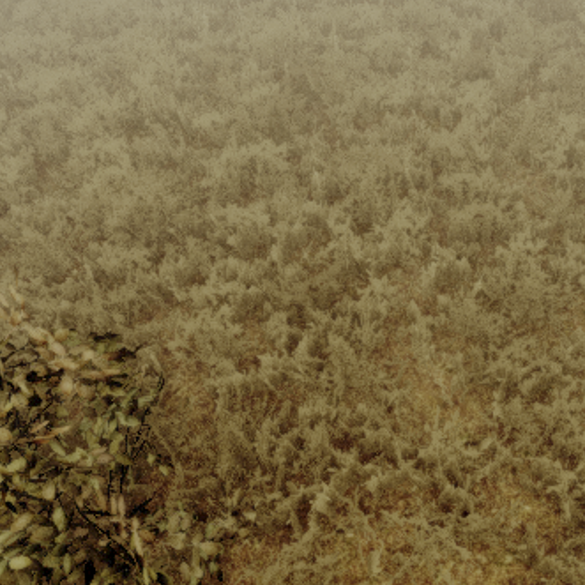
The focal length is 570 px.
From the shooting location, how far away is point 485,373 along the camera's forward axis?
4.25 m

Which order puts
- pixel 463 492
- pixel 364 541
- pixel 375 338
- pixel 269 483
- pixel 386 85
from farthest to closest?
pixel 386 85, pixel 375 338, pixel 269 483, pixel 364 541, pixel 463 492

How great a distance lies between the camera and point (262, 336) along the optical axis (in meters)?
5.24

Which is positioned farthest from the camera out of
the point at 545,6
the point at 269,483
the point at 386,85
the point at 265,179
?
the point at 545,6

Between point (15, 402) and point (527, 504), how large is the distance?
3.32 meters

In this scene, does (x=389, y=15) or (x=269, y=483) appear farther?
(x=389, y=15)

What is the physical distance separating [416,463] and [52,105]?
6.02 metres

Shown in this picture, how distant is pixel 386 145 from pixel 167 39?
369 centimetres

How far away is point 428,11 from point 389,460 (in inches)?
251

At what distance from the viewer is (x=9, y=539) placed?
2867mm

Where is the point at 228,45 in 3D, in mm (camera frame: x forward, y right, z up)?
(8002, -891, 3589)

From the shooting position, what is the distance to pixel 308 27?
8.12 metres

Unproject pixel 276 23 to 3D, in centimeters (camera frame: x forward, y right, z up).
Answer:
(731, -20, 362)

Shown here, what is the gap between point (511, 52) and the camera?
22.6 ft

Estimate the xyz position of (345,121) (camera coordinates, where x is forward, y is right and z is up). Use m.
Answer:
(6.55, 0.65, 2.06)

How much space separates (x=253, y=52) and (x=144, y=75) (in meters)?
1.42

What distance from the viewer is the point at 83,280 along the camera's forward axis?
6082 millimetres

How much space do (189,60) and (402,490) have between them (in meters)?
6.52

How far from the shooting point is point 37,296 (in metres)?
5.92

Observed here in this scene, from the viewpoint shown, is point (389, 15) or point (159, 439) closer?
point (159, 439)

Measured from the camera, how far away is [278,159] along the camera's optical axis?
238 inches

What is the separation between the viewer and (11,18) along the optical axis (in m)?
9.35

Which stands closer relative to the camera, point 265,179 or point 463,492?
point 463,492
